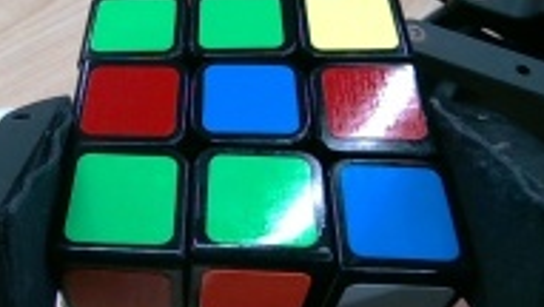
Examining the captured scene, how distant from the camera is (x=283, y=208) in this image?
0.272 ft

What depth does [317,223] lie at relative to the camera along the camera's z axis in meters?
0.082

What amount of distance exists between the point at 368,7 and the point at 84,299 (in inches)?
2.60

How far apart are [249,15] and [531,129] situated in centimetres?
7.1

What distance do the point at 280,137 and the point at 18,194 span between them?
3.7 cm

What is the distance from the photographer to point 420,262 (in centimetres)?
8.0

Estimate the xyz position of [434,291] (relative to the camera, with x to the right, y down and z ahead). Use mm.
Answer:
(20, 17, 82)

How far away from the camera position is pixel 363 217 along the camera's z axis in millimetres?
83

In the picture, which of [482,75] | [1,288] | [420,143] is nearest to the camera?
[1,288]

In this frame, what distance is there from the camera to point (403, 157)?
88mm

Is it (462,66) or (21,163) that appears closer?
(21,163)

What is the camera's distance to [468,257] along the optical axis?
8.1cm

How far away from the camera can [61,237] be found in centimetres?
7.9

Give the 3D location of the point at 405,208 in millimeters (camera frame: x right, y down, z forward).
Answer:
(17, 7, 84)

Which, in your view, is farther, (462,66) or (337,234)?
(462,66)

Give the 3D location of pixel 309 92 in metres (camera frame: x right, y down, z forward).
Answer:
(0.005, -0.009, 0.094)

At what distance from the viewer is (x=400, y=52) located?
100 millimetres

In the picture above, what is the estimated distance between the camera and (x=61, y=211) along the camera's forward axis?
81 mm

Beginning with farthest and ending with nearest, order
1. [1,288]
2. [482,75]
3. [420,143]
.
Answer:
[482,75], [420,143], [1,288]

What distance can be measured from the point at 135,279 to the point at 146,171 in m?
0.015

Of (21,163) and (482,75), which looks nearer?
(21,163)

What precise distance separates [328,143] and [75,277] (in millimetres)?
39

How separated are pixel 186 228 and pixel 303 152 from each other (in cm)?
2.0
